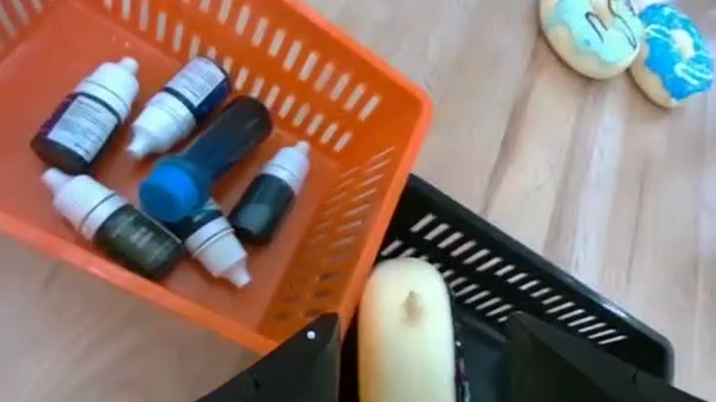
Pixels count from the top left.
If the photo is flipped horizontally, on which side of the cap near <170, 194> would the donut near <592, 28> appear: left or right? Left
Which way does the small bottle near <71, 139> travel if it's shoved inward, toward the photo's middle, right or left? Right
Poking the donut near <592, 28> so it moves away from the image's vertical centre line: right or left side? Left
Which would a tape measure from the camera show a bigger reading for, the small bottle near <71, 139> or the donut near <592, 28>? The donut
